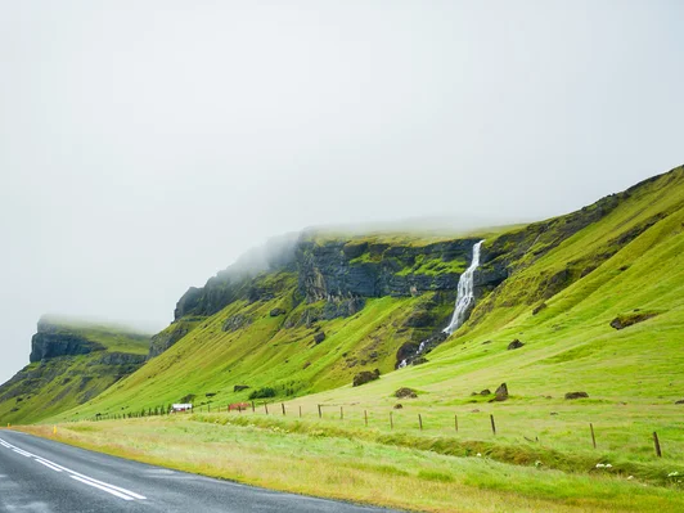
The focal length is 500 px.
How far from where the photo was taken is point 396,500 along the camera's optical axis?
65.6 ft

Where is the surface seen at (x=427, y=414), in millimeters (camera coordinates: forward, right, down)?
(64615, 10907, 20218)

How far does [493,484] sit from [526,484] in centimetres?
185

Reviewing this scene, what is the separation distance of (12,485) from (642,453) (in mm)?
39309

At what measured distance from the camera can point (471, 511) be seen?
19.0 meters

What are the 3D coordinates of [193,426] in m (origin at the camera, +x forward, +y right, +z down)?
(70.37, -20.85, 23.80)

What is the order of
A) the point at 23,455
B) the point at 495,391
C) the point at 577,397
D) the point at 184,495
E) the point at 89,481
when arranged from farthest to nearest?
the point at 495,391 → the point at 577,397 → the point at 23,455 → the point at 89,481 → the point at 184,495

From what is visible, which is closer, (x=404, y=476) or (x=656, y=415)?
(x=404, y=476)

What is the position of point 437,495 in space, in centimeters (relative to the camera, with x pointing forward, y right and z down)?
(2241, 424, 1060)

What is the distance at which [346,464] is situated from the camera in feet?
107

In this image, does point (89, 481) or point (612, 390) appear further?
point (612, 390)

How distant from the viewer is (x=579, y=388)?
2757 inches

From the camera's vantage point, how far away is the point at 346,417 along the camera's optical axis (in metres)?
69.2

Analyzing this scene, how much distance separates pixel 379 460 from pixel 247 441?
61.5 ft

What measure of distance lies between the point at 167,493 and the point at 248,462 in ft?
40.0

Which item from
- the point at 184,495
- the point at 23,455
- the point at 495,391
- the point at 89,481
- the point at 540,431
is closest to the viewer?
the point at 184,495

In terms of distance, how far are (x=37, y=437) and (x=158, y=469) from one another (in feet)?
145

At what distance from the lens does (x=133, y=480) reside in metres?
22.2

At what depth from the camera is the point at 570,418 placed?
52.7 metres

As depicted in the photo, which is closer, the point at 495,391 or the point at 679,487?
the point at 679,487

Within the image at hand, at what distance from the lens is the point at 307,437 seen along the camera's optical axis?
53949mm

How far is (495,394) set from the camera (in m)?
74.0

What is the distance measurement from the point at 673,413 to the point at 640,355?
1255 inches
